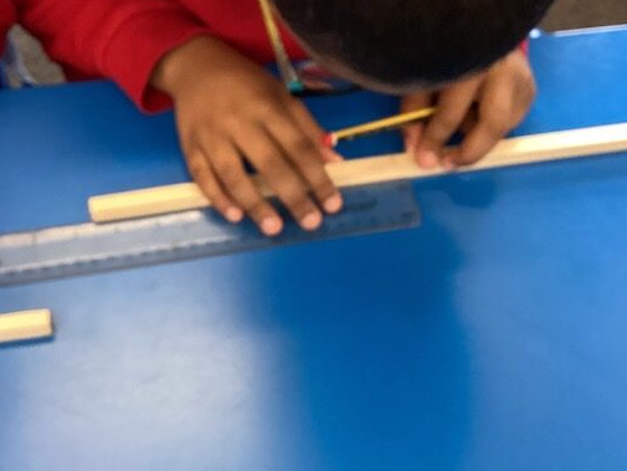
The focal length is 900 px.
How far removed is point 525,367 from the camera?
1.71 feet

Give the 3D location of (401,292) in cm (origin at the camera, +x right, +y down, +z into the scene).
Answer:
(5, 3, 55)

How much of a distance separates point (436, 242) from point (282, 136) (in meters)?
0.12

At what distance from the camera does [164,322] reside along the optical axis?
1.74 ft

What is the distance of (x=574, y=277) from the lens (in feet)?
1.83

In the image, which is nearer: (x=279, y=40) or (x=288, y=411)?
(x=288, y=411)

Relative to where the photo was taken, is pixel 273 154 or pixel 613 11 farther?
pixel 613 11

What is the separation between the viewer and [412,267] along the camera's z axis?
21.9 inches

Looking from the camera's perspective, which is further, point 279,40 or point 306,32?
point 279,40

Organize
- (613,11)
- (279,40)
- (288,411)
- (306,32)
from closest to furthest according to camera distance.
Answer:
(306,32) < (288,411) < (279,40) < (613,11)

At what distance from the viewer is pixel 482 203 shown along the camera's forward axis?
0.59 m

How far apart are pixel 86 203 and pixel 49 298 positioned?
7 cm

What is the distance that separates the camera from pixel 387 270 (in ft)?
1.82

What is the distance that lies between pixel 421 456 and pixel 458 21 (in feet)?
0.80

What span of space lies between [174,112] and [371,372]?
0.76 feet

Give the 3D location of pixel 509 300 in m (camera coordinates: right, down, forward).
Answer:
(0.12, 0.04, 0.55)

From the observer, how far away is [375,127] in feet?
1.97

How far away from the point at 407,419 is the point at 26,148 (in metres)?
0.31

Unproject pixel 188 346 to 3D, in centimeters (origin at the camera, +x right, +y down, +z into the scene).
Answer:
(-7, 6, 52)

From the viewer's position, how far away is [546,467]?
489 millimetres

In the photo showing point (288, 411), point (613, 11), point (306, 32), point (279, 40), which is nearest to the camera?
point (306, 32)

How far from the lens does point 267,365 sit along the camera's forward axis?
0.52 metres

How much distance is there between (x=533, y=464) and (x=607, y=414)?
5cm
